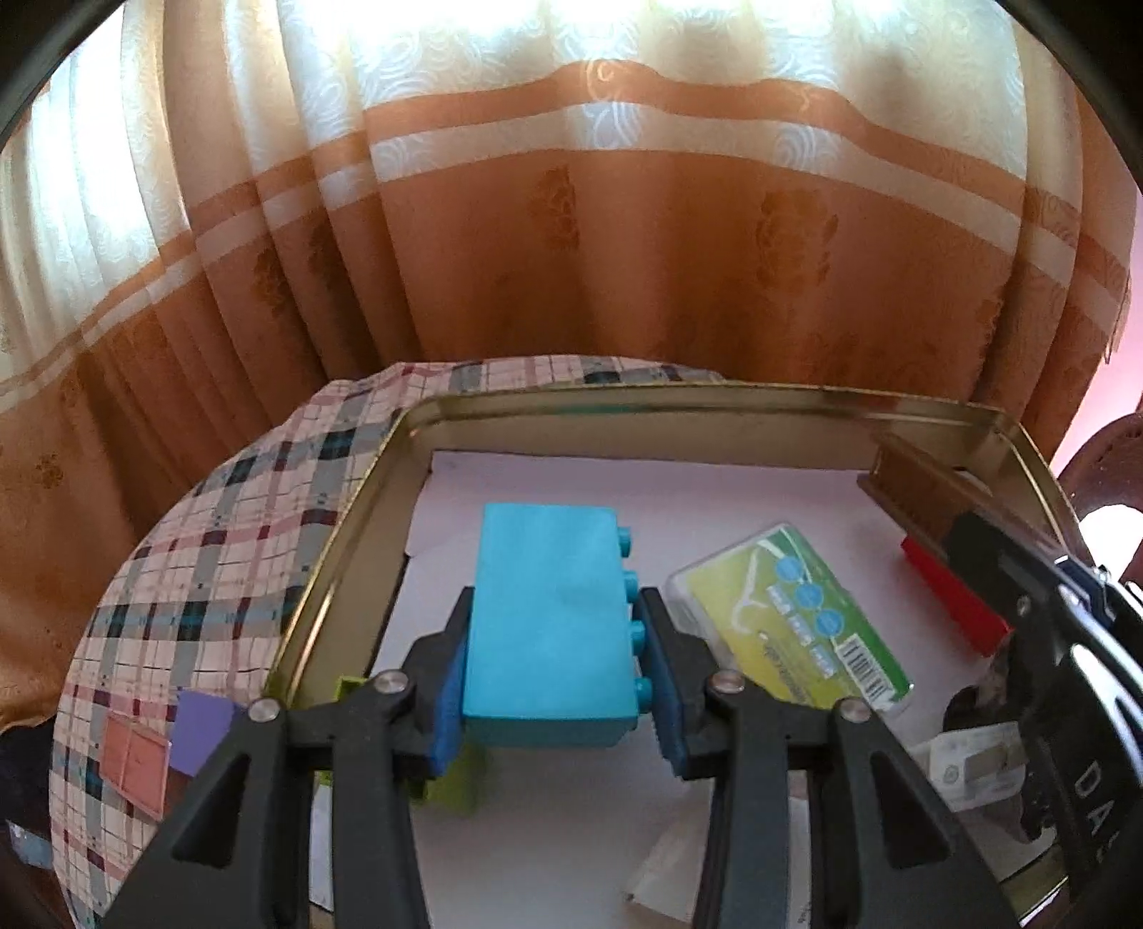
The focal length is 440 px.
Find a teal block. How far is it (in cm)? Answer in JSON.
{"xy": [549, 675], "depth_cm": 9.0}
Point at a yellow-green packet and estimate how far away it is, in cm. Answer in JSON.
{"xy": [771, 611], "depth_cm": 11.5}
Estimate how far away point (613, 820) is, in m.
0.102
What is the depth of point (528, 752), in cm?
12.1
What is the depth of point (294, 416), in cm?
25.9
